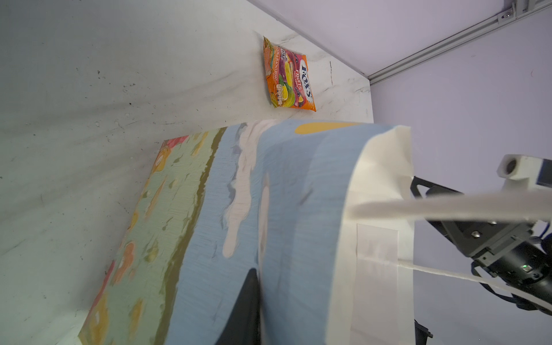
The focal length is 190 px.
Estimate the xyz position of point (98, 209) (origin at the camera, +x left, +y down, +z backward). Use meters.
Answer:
(0.203, 0.044, -0.228)

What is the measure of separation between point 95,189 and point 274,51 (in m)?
0.37

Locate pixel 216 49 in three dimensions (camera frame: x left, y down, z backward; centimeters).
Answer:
(9.8, -20.3, -35.0)

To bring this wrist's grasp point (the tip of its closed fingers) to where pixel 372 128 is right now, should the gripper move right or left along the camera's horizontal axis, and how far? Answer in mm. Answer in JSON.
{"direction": "right", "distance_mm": 44}

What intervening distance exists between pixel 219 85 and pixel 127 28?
13.9cm

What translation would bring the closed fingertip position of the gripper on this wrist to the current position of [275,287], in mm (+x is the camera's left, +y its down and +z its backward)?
(-3, -9, 20)

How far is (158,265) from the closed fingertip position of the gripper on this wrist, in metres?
0.09

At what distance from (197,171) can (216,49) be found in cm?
28.2

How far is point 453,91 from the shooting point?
0.63 m

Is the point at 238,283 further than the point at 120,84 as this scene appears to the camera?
No

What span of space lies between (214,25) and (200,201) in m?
0.34

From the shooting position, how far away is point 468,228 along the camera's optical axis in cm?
23.9

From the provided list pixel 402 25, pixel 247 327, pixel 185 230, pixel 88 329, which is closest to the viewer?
pixel 247 327

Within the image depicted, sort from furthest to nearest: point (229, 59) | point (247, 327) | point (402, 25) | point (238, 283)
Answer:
point (402, 25) > point (229, 59) > point (238, 283) > point (247, 327)

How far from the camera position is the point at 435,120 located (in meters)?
0.67

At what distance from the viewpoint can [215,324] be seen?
92mm

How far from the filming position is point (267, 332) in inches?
2.74

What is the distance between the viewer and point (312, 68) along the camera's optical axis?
21.02 inches

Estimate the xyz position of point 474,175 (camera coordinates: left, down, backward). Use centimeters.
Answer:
(-63.1, 1.7, -60.0)

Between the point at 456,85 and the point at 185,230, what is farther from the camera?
the point at 456,85

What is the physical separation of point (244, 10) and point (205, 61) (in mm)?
163

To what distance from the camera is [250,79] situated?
39.4cm

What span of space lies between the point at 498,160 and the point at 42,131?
0.97 meters

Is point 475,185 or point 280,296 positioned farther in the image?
point 475,185

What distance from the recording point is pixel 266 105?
414mm

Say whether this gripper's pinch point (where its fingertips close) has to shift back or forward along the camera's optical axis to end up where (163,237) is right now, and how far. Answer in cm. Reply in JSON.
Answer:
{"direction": "forward", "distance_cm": 5.9}

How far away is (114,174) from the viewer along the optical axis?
241mm
